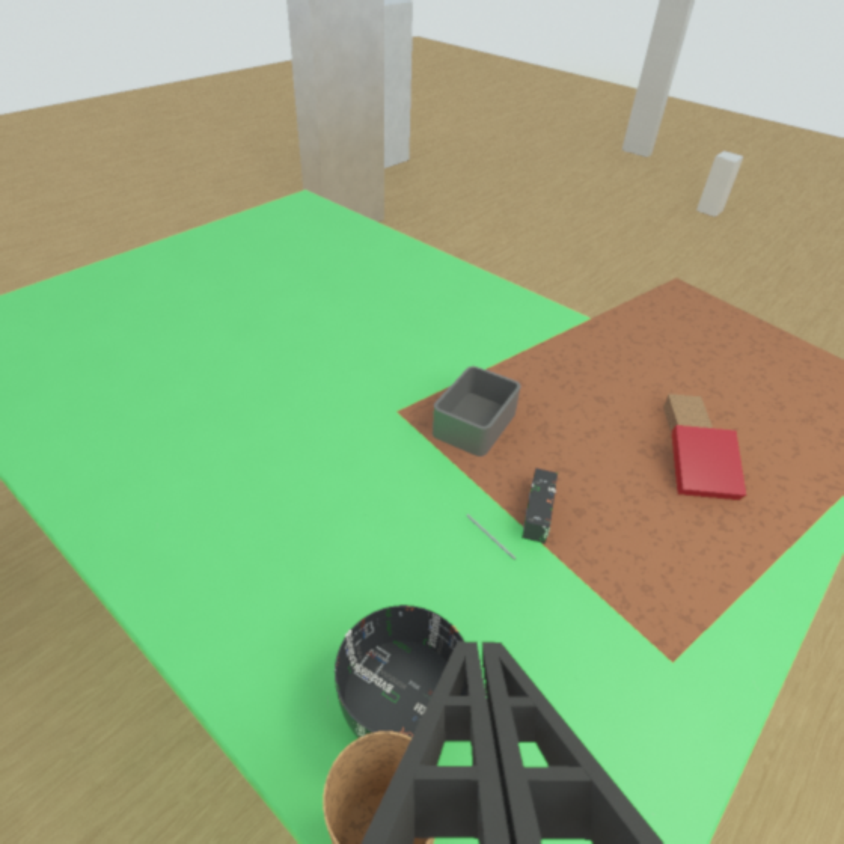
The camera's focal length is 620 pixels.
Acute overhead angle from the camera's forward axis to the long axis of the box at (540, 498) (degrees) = 13
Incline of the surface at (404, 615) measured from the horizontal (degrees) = 88
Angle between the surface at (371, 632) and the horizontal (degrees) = 85
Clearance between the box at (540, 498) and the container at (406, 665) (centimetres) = 15.6
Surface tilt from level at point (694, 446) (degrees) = 19
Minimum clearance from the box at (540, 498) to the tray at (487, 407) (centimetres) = 6.8
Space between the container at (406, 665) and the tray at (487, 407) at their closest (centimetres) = 24.9
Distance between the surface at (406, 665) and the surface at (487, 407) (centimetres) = 36.8
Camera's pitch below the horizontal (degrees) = 42
